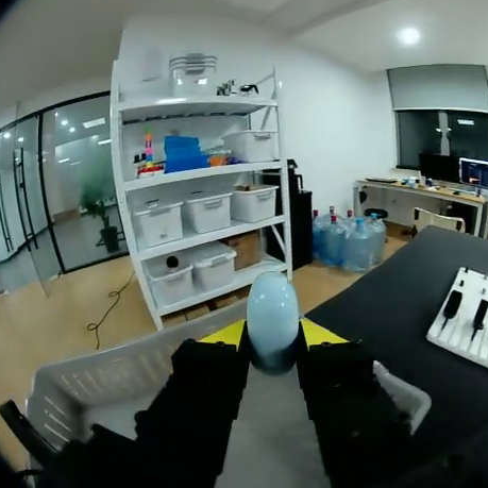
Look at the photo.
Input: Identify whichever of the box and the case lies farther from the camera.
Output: The box.
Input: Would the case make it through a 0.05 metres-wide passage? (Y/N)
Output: Y.
